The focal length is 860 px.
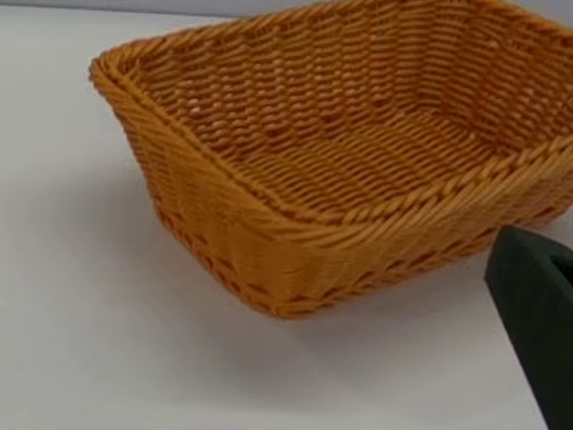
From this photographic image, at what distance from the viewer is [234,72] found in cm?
50.9

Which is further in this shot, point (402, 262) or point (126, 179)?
point (126, 179)

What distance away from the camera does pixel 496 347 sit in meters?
0.441

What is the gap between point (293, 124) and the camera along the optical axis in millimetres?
554

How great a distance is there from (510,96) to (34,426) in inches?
14.52

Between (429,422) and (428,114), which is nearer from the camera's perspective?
(429,422)

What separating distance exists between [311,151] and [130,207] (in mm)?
133

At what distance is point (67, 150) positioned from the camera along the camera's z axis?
0.511m

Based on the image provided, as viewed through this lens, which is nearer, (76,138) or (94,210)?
(94,210)

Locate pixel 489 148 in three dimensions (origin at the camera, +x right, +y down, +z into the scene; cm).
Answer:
(12.4, -4.0, 58.9)

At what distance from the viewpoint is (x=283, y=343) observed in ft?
1.355

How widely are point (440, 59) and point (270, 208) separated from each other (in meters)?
0.279

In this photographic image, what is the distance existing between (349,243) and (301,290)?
0.041m

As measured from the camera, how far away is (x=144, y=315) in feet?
1.343

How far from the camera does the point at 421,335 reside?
0.436 metres

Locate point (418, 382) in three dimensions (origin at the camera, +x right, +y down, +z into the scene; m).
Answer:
(0.058, 0.077, 0.409)

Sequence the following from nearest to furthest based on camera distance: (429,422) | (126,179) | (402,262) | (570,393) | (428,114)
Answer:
(570,393) < (429,422) < (402,262) < (126,179) < (428,114)

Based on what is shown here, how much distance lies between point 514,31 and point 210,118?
0.196m

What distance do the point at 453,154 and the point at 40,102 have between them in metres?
0.265

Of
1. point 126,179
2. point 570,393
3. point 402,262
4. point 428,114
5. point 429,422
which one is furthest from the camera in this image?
point 428,114

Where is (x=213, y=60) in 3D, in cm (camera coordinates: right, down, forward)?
(-4.3, -8.6, 49.5)

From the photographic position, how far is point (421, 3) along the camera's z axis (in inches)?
23.14

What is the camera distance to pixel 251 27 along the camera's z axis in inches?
19.93
